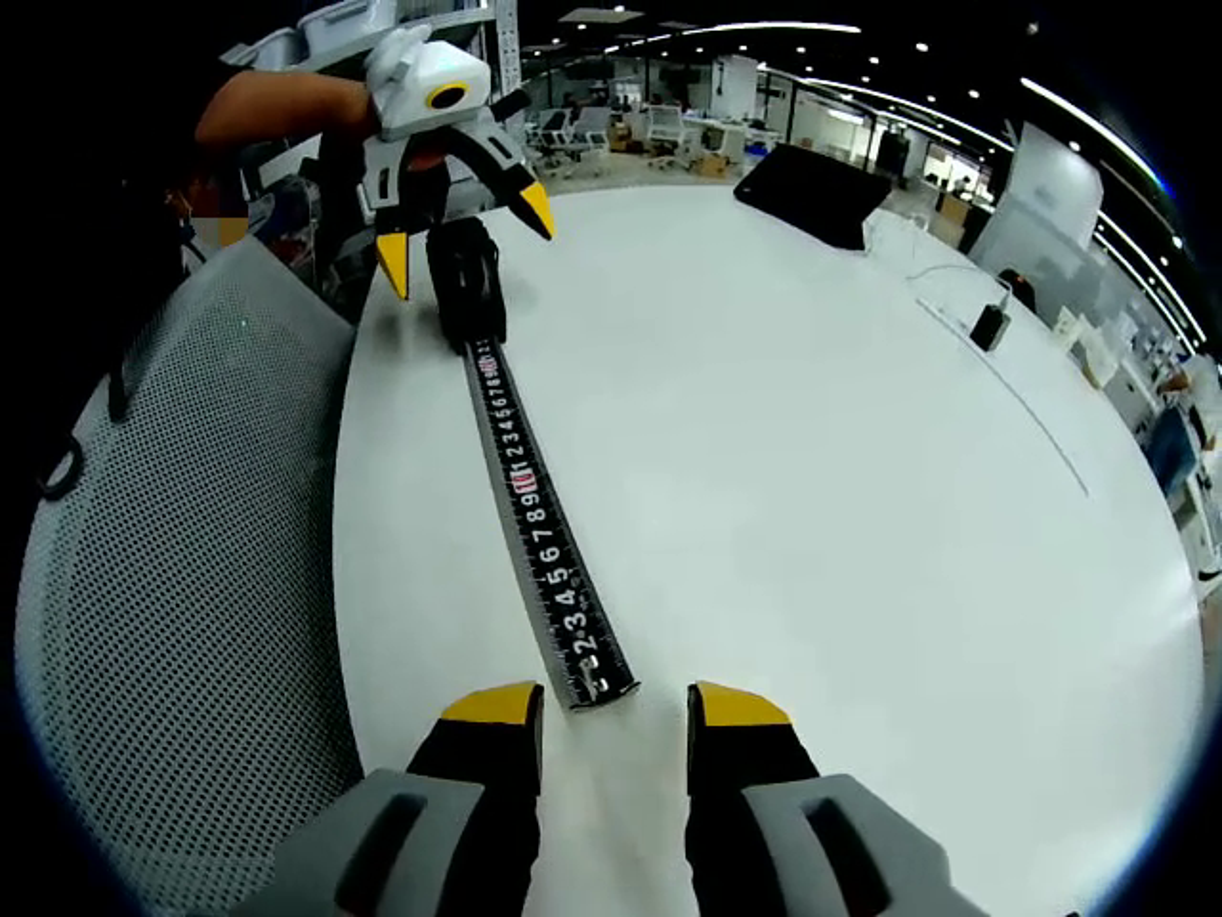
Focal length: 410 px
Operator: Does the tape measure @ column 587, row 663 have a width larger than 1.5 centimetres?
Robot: Yep.
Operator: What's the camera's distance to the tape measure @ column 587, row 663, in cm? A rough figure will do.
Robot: I'd say 13 centimetres.
